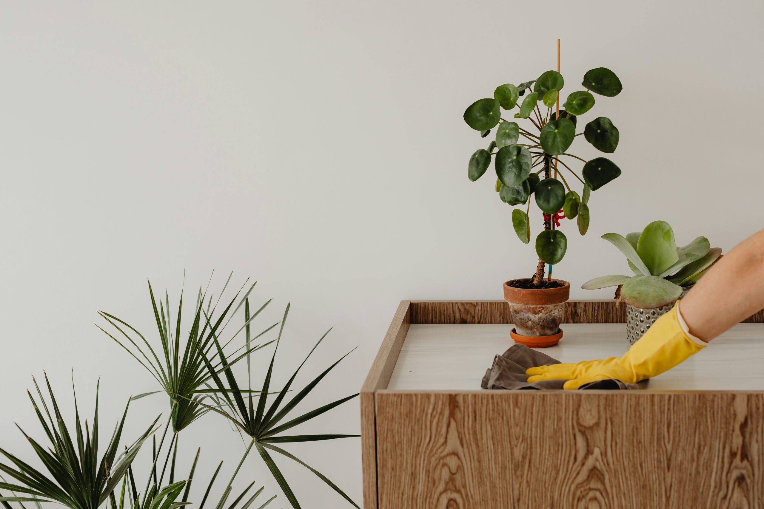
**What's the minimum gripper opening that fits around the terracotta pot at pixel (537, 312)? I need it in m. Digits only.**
0.112

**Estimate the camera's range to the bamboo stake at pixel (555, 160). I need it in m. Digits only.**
1.212

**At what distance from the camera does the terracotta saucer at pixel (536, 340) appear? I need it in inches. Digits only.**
47.7

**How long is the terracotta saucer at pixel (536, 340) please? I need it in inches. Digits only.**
3.0

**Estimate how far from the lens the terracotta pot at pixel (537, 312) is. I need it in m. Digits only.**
1.205

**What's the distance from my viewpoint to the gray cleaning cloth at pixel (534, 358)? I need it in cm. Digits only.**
113.5

